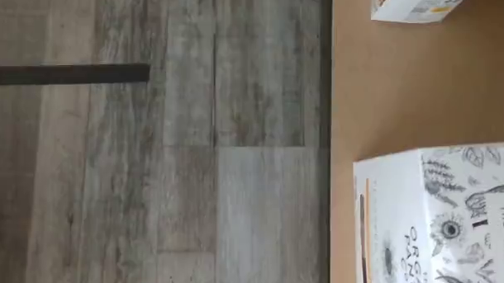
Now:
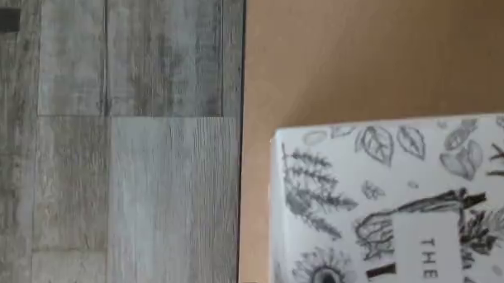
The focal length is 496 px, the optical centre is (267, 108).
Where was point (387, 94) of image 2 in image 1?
[439, 129]
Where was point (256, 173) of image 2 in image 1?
[342, 188]
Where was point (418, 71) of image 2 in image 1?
[463, 112]
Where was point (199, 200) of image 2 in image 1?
[286, 213]
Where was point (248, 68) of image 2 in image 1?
[334, 109]
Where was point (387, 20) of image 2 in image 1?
[438, 74]
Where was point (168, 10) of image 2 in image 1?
[261, 64]
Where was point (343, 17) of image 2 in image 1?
[405, 72]
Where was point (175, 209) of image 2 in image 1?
[268, 220]
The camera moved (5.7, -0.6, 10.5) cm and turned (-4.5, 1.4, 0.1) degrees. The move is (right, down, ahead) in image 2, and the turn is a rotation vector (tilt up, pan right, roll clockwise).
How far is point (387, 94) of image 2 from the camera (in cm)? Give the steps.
In image 1: (439, 129)
Lens distortion: small
Corrected for the turn = (439, 129) rotated by (4.5, -1.4, -0.1) degrees = (425, 90)
Disparity in x = 425 - 387 = 38 px
Pixels from centre = 425 - 267 = 158 px
Depth = (focal length * move right - pixels from centre * move ahead) / disparity = (496 * 5.7 - 158 * 10.5) / 38 = (2827.2 - 1659) / 38 = 1168.2 / 38 = 30.7 cm
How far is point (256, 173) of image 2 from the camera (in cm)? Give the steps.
In image 1: (342, 188)
Lens distortion: small
Corrected for the turn = (342, 188) rotated by (4.5, -1.4, -0.1) degrees = (329, 148)
Disparity in x = 329 - 256 = 73 px
Pixels from centre = 329 - 267 = 62 px
Depth = (focal length * move right - pixels from centre * move ahead) / disparity = (496 * 5.7 - 62 * 10.5) / 73 = (2827.2 - 651) / 73 = 2176.2 / 73 = 29.8 cm
